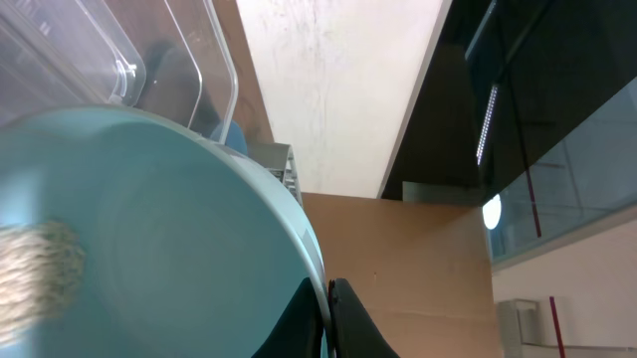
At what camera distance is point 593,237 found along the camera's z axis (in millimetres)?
1866

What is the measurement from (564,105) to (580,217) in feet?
2.97

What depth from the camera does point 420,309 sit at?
1.10 m

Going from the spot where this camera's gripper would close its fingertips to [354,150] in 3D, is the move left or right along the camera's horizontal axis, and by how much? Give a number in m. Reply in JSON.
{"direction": "right", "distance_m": 0.102}

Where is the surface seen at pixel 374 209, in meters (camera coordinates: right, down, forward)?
(0.210, 0.116, 1.269)

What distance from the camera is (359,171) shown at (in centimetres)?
109.1

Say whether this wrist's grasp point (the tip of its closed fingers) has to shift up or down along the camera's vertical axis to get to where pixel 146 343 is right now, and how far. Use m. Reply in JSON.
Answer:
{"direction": "down", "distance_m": 0.033}

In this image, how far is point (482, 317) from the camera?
1089 mm

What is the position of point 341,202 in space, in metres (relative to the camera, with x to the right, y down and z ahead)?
(0.082, 0.089, 1.282)

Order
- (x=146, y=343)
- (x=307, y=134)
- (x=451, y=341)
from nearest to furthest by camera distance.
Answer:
1. (x=146, y=343)
2. (x=307, y=134)
3. (x=451, y=341)

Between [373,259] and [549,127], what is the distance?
3.488 ft

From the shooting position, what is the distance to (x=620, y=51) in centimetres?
117.3

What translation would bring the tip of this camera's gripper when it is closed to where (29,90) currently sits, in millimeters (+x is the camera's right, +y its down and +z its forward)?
(-192, -92, 116)

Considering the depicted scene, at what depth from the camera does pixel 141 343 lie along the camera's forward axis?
131 mm

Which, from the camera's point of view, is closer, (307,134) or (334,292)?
(334,292)

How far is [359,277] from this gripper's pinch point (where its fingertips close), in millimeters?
1108

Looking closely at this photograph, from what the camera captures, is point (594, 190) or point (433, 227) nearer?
point (433, 227)

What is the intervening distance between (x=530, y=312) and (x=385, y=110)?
2.65 m

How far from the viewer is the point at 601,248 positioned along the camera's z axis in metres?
1.84

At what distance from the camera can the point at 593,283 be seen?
196.0 centimetres

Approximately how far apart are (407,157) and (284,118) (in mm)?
747

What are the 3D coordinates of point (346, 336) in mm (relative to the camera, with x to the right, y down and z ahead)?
(5, 30, 62)

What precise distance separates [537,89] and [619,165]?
2.535 feet

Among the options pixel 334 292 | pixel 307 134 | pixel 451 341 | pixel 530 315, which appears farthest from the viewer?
pixel 530 315

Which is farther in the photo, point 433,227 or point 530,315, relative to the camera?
point 530,315

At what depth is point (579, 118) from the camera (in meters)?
1.46

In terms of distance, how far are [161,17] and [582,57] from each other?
4.921ft
